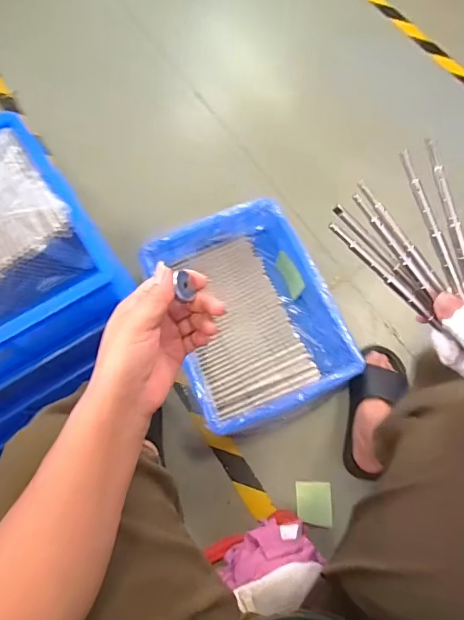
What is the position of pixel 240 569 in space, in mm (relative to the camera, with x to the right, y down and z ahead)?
(12, 339, 558)

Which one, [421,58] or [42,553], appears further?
[421,58]

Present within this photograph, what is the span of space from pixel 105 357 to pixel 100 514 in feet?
0.393

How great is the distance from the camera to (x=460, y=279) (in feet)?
1.123

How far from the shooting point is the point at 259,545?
56.7 centimetres

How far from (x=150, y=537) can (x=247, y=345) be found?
0.499 metres

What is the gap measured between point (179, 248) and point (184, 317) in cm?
50.5

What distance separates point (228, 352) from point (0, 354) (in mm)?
440

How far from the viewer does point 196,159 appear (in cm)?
108.9

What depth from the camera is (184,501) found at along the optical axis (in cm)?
78.2

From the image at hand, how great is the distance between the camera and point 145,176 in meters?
1.090

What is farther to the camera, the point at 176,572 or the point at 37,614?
the point at 176,572

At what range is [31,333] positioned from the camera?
531 mm

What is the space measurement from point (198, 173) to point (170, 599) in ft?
3.028

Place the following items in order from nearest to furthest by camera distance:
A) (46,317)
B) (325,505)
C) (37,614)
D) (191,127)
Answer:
(37,614) → (46,317) → (325,505) → (191,127)

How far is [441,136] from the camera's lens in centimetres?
115.3

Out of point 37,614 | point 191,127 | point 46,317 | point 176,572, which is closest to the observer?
point 37,614

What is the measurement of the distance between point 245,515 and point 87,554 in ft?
1.658

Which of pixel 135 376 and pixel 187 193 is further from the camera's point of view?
pixel 187 193

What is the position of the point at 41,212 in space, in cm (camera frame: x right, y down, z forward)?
(-23.8, -12.2, 54.7)

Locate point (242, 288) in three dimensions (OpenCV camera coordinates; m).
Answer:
(0.023, -0.046, 0.915)

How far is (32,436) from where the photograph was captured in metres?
0.428

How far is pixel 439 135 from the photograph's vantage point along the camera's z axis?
3.810 feet
